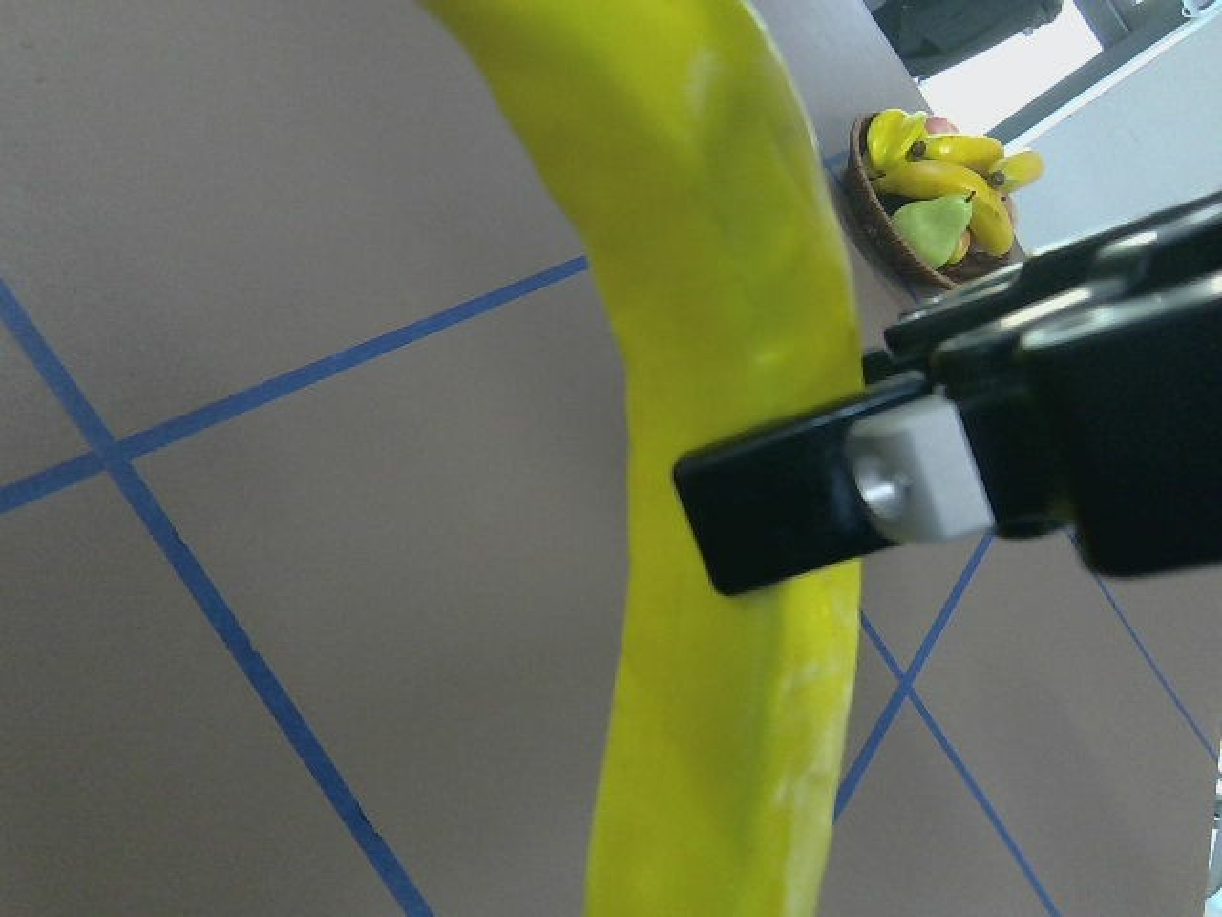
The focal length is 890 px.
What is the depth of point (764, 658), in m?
0.141
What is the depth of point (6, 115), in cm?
41.0
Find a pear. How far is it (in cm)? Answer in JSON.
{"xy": [930, 224], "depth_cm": 91.8}
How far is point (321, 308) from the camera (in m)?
0.478
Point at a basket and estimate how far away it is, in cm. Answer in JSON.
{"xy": [871, 209], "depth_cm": 91.5}
